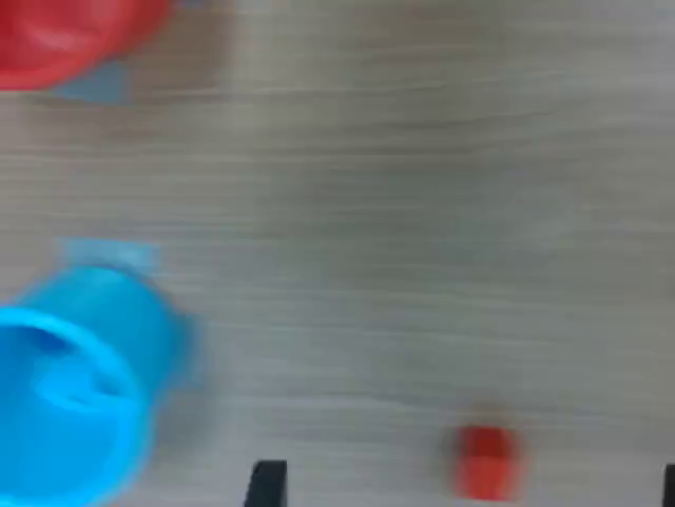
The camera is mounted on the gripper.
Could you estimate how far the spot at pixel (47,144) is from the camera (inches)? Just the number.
11.7
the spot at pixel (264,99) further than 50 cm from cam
No
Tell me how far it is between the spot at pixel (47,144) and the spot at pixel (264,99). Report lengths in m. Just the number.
0.102
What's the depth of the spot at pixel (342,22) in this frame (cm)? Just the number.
27.2
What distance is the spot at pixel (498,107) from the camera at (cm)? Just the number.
28.0
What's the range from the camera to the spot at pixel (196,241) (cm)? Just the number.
31.1
